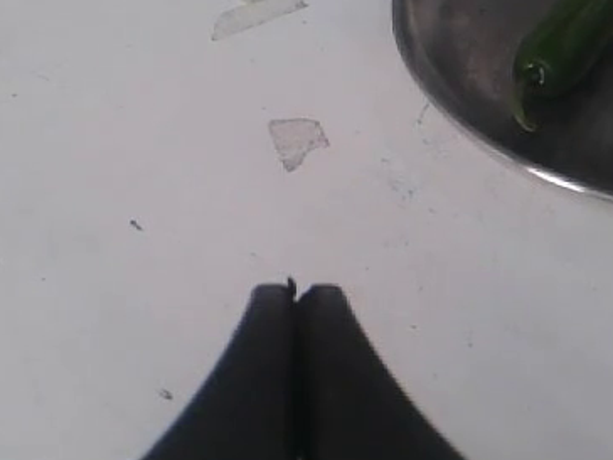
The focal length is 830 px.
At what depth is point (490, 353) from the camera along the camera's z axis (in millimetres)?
251

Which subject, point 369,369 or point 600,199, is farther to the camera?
point 600,199

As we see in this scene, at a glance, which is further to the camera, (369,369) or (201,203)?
(201,203)

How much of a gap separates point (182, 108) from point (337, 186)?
89 mm

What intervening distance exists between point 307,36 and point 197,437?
0.31 meters

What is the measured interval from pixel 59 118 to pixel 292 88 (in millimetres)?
107

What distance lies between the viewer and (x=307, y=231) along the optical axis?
11.59 inches

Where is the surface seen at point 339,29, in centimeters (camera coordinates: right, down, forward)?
(1.5, -9.1, 37.1)

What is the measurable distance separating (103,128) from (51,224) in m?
0.06

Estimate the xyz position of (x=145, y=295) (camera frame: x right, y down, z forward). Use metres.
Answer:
(-0.055, 0.022, 0.290)

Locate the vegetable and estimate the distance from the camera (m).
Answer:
(566, 41), 0.302 m

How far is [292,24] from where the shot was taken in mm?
382

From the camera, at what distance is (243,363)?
0.310ft

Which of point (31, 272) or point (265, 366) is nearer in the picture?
point (265, 366)

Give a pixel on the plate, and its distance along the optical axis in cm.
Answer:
[423, 80], 32.5 cm

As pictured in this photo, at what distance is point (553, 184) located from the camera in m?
0.29

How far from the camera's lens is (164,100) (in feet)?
1.19

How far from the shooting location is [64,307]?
29.3 centimetres

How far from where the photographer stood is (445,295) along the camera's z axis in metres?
0.27
